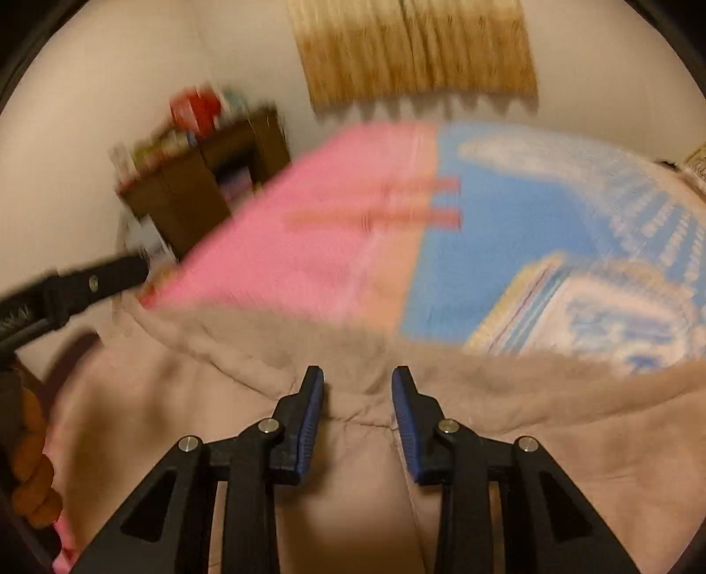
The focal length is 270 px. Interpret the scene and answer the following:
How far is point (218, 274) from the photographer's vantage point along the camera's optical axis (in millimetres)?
374

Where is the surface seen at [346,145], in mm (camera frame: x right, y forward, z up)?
(-33, 752, 496)

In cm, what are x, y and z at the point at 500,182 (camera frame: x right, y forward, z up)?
(26.3, 41.5, 22.5)

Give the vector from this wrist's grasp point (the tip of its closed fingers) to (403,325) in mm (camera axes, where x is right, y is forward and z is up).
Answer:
(40, 115, 18)

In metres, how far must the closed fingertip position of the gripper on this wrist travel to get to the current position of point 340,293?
0.17

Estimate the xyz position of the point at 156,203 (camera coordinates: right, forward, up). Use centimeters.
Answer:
(-111.2, 113.3, 56.2)

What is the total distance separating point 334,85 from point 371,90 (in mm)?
263

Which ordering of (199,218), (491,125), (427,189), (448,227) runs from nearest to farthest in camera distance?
1. (448,227)
2. (427,189)
3. (491,125)
4. (199,218)

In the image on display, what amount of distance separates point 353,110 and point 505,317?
1.94m

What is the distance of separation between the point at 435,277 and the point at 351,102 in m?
1.86

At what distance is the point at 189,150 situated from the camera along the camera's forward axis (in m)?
1.12

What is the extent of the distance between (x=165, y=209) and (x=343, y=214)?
4.316ft

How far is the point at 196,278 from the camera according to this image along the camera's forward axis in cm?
38.4

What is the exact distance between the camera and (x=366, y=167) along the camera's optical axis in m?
0.57

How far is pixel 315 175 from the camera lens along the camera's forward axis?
0.60 metres

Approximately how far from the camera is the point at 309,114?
1.67 metres

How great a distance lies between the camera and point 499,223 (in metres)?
0.33

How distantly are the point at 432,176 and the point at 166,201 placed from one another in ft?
4.45

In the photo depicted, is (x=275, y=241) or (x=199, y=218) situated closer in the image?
(x=275, y=241)

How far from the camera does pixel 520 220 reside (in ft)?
1.07

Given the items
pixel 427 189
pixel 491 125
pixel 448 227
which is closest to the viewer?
pixel 448 227

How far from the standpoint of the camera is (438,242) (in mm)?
325

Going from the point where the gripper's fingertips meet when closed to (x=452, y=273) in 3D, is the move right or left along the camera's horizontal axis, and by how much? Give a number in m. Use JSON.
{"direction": "right", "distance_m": 0.102}

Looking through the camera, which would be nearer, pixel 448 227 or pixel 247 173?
pixel 448 227

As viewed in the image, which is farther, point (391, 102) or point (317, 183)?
point (391, 102)

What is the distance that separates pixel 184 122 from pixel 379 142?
1635mm
